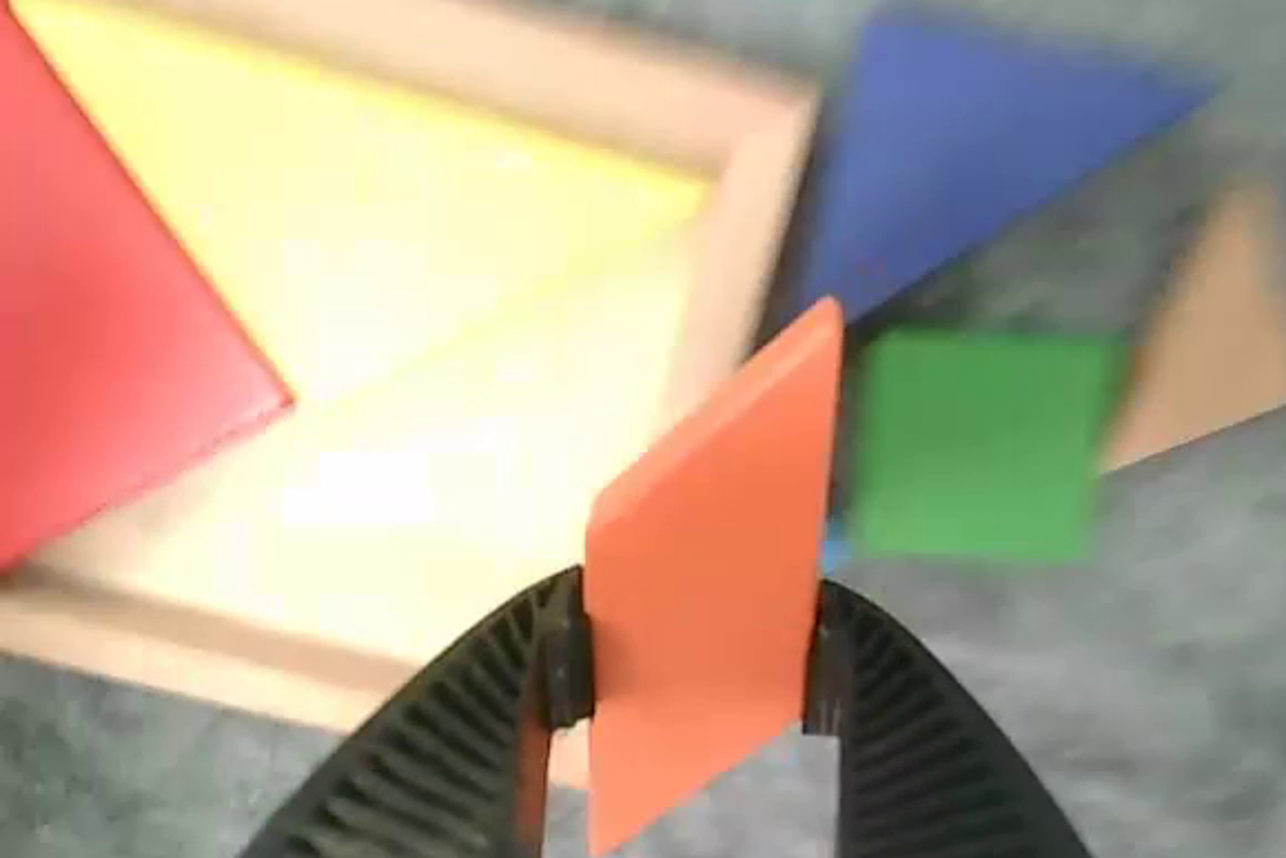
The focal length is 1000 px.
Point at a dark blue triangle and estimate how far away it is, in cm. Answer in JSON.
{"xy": [954, 154], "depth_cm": 14.7}
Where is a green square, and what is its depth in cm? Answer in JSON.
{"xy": [976, 442], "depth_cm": 15.8}
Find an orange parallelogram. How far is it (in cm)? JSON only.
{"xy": [706, 564], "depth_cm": 11.6}
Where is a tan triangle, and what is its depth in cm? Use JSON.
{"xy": [1220, 353], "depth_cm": 15.4}
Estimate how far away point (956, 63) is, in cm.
14.4
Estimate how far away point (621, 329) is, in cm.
15.7
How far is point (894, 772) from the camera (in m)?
0.093
